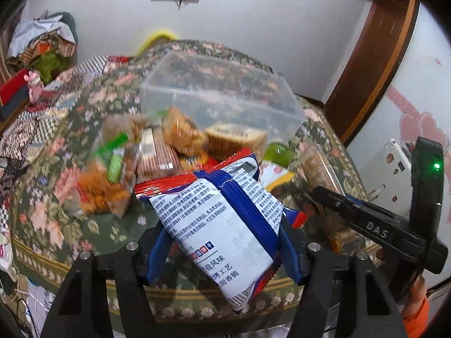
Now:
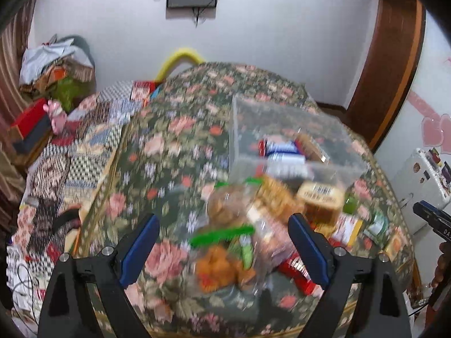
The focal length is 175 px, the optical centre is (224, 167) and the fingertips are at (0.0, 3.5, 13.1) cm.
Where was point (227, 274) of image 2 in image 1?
[101, 190]
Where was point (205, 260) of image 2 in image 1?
[84, 174]
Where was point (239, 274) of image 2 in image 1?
[110, 190]
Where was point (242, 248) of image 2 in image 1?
[110, 158]
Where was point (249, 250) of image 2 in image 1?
[117, 160]
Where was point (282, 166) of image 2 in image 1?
[199, 102]
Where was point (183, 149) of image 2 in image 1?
[117, 97]
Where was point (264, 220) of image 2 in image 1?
[155, 144]
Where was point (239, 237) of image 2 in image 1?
[115, 148]
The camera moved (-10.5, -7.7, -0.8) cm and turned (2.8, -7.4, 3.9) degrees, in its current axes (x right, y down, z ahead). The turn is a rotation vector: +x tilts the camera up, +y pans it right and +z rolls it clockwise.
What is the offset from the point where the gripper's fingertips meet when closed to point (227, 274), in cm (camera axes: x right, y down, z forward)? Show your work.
In image 1: (101, 190)
Lens distortion: too large to triangulate
Estimated depth ~ 15.8 cm
Right of the camera ~ 0.3 cm
Down from the camera ~ 11.3 cm
From the fingertips = (right, down, depth) - fingertips = (0.3, 11.3, 15.8) - (0.0, 3.5, 13.1) = (0.3, 7.8, 2.7) cm
Is that point where the fingertips would close? no
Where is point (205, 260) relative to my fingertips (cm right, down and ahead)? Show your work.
In image 1: (84, 174)
Lens distortion: too large to triangulate
Estimated depth ~ 16.6 cm
Right of the camera ~ -2.1 cm
Down from the camera ~ 9.9 cm
From the fingertips = (right, down, depth) - fingertips = (-2.1, 9.9, 16.6) - (0.0, 3.5, 13.1) = (-2.1, 6.4, 3.5) cm
Is that point where the fingertips would close? no
